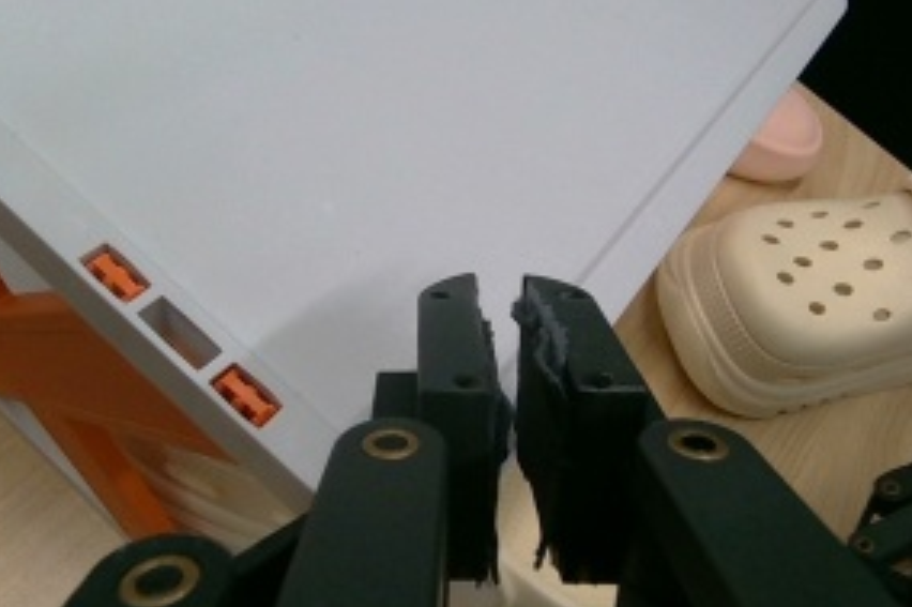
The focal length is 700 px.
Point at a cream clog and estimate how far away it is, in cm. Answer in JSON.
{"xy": [833, 297], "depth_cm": 31.3}
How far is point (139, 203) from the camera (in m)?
0.11
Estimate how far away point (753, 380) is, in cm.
32.2
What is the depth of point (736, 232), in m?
0.33
